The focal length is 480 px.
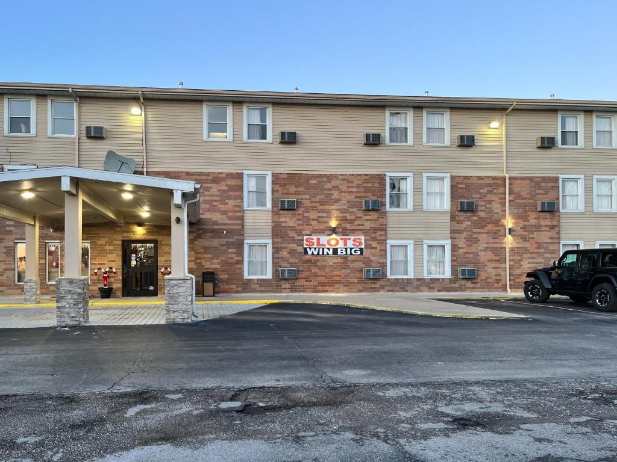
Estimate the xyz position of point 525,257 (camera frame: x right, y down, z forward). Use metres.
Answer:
(8.97, 1.08, 19.62)

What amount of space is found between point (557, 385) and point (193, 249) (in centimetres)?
1416

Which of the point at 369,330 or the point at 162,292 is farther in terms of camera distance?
the point at 162,292

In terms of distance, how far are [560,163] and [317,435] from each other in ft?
63.3

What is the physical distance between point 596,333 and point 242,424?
8838 mm

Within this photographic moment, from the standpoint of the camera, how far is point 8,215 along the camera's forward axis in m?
14.3

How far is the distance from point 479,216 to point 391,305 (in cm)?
714

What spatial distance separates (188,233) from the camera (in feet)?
59.5

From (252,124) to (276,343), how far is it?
1161cm

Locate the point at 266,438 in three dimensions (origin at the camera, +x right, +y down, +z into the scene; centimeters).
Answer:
(-40, 195, 445)

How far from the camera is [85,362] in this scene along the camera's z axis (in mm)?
7586

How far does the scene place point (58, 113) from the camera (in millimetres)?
17781

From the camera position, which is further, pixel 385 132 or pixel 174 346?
pixel 385 132

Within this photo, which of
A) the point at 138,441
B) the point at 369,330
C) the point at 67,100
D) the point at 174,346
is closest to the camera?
the point at 138,441

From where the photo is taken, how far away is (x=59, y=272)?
720 inches

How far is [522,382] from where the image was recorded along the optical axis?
21.1ft

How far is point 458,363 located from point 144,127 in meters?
14.8

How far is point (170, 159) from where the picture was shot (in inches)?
714

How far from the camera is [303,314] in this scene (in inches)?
527

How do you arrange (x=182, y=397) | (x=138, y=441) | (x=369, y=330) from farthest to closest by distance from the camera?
1. (x=369, y=330)
2. (x=182, y=397)
3. (x=138, y=441)

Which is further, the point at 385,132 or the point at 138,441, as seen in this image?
the point at 385,132

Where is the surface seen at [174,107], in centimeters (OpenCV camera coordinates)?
(-513, -474, 1820)

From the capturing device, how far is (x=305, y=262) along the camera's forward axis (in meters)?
18.7
